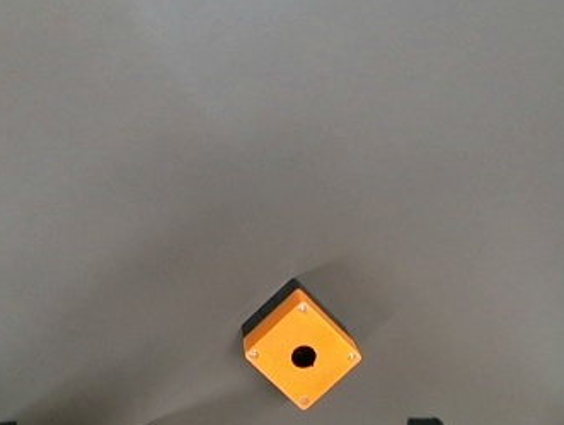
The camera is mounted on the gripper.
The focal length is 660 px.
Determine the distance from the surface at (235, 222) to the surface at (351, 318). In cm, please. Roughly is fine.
15 cm

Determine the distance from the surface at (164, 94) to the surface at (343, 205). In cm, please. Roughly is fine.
19 cm

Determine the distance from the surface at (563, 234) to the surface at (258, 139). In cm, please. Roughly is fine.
31 cm

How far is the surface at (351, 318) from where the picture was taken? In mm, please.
643 mm

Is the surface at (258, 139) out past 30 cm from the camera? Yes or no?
Yes

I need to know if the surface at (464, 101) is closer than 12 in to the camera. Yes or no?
No

